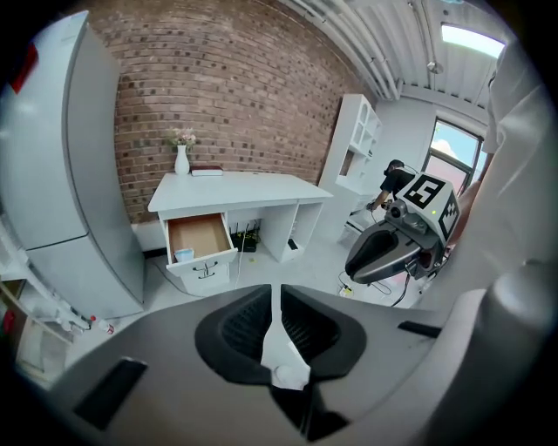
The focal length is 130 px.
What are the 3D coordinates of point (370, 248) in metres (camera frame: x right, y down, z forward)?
(0.150, 0.049, 0.193)

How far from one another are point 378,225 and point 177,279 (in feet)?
4.562

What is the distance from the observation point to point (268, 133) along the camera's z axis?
4.095ft

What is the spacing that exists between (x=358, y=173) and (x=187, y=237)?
9.024 ft

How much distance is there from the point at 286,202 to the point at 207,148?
863 millimetres

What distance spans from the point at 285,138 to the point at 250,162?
50.3 centimetres

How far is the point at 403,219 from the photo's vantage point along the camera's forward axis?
0.165 m

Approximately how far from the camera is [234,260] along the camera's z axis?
129.8 cm

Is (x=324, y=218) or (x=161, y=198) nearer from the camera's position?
(x=161, y=198)

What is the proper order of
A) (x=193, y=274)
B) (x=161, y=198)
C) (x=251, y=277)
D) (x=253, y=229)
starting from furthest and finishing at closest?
(x=253, y=229) → (x=251, y=277) → (x=193, y=274) → (x=161, y=198)

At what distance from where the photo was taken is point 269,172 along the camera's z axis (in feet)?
4.939

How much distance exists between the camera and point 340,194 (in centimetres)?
171.4

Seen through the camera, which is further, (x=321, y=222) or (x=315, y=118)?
(x=321, y=222)

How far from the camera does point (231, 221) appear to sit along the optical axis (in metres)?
1.370

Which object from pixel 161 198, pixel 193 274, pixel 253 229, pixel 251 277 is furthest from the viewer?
pixel 253 229

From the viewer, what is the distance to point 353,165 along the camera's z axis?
227.4cm

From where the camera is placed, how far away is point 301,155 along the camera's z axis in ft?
5.347

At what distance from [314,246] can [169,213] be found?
62.89 inches

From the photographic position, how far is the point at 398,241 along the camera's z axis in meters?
0.159

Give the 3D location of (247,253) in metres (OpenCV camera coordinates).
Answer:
(-0.372, 0.373, 1.422)

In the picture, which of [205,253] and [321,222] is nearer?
[205,253]

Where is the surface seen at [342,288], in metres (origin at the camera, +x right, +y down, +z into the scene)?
(0.625, 0.705, 1.185)

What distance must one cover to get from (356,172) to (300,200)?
6.536 feet
